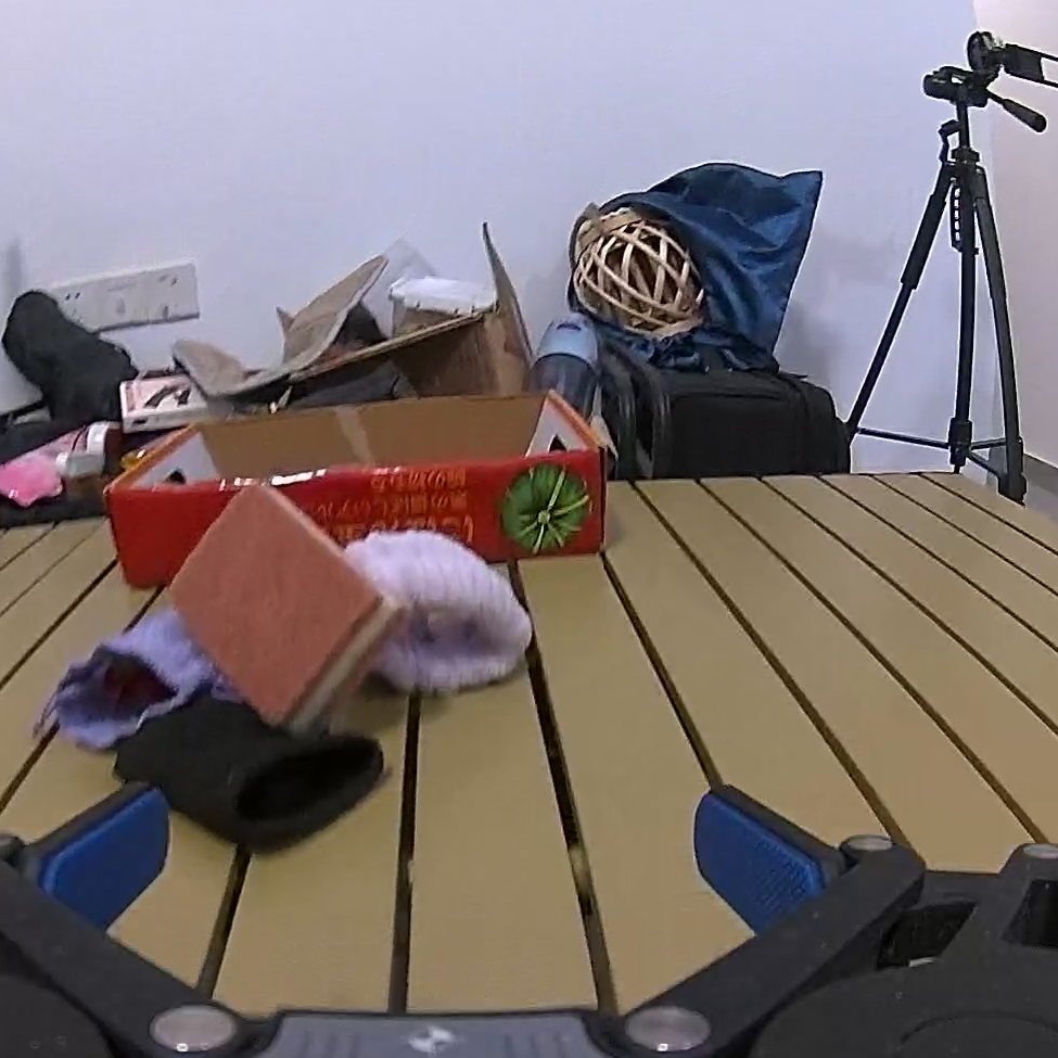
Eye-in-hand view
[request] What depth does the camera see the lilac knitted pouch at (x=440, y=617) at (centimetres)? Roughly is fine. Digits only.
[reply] 36
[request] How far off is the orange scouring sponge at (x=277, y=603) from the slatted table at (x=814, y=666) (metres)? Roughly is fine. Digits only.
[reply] 0.26
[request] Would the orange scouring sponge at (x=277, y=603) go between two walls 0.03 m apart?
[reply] No
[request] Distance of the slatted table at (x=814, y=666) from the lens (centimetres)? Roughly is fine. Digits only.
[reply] 37
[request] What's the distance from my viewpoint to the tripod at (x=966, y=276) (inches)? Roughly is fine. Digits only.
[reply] 35
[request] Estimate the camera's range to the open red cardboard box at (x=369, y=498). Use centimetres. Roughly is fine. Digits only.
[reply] 51
